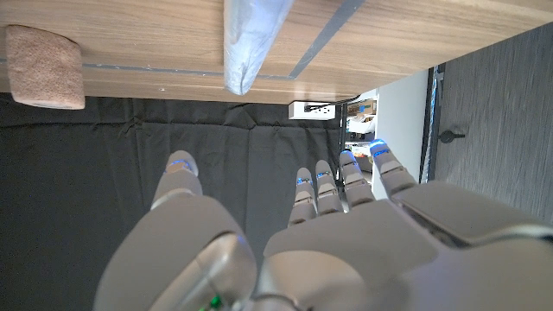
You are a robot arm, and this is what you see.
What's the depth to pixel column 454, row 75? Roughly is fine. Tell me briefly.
Maybe 1336 mm.
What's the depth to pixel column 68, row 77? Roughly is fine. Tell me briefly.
Maybe 237 mm.
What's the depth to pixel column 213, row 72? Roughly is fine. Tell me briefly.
Maybe 354 mm.
